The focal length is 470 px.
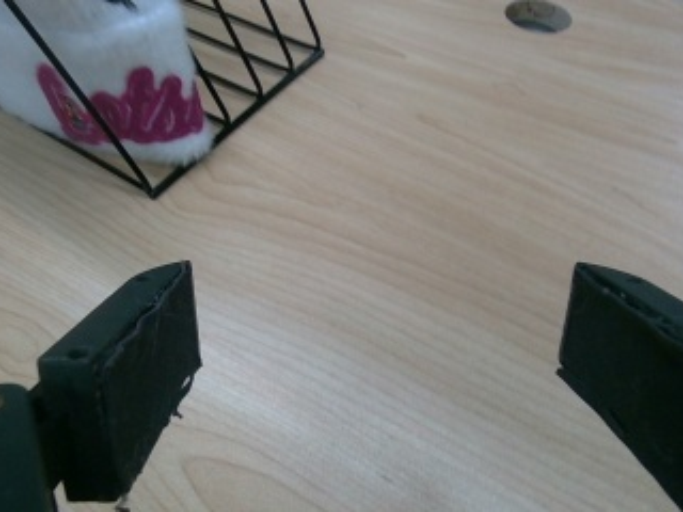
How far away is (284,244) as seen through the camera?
0.745 ft

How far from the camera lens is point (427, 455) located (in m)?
0.173

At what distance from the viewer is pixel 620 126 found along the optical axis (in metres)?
0.280

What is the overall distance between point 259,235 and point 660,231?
0.203m

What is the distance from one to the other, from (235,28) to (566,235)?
0.875 feet

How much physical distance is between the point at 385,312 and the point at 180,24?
0.539 feet

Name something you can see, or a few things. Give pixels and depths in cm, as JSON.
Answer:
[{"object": "rack", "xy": [240, 65], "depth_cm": 31.1}]

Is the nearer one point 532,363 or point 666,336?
point 666,336

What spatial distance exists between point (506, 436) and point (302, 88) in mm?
232

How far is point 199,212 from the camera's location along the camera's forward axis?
0.780 ft

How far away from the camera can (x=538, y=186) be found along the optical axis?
0.826 feet

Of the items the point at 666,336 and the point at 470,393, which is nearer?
the point at 666,336

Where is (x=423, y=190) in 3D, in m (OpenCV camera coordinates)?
(0.044, -0.035, 0.249)

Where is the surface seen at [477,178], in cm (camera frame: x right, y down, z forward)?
(7.4, -4.3, 25.5)

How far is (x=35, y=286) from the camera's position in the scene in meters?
0.211

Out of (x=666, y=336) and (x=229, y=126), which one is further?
(x=229, y=126)

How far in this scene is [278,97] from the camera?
0.958ft

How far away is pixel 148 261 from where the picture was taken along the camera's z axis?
0.220 m
